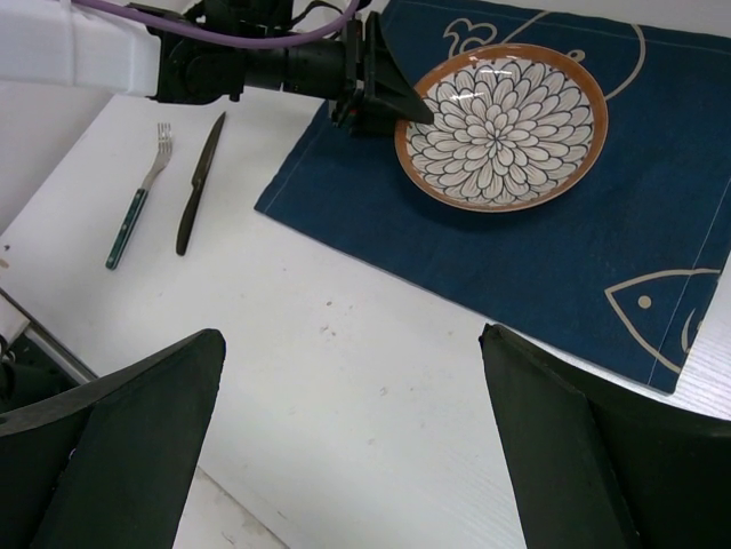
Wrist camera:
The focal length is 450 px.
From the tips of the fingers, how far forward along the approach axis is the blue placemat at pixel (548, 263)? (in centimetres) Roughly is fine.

20 centimetres

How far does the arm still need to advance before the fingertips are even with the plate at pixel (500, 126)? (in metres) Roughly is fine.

0.35 metres

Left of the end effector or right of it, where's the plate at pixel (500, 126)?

right

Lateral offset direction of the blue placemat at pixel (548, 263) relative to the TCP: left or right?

right

